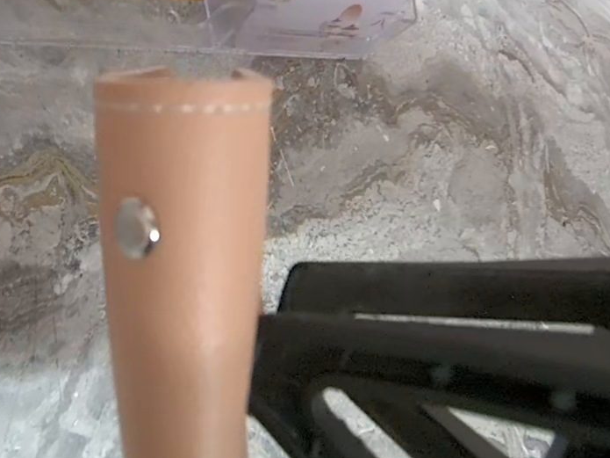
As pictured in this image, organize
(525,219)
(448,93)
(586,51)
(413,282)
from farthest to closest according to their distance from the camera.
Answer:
(586,51) > (525,219) > (448,93) > (413,282)

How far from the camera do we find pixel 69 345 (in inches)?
7.22

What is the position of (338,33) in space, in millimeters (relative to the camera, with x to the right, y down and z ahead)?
(13, -85, 276)

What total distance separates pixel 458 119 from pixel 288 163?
0.137 m

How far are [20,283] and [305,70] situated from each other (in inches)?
6.26

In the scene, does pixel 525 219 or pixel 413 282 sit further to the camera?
pixel 525 219

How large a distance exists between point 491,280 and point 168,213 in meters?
0.083

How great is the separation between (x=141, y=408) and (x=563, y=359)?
0.194ft

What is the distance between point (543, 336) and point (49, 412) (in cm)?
14.3

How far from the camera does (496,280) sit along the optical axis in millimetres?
130

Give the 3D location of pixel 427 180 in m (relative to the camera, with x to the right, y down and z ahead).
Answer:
(0.059, -0.025, 0.329)

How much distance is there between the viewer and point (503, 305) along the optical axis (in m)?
0.130

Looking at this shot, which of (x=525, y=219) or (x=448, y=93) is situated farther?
(x=525, y=219)

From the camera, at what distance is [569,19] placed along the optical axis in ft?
1.551

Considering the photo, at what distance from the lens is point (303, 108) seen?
27.2 cm

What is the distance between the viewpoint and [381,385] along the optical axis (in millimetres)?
105

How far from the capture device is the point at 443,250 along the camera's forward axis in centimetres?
33.1

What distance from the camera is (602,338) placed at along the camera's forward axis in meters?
0.098

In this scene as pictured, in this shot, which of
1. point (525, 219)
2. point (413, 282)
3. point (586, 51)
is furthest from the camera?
point (586, 51)

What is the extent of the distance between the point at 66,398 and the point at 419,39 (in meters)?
0.257

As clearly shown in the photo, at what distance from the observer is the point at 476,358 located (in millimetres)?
98

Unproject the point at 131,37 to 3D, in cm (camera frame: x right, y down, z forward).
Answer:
(-6.6, -6.8, 21.1)
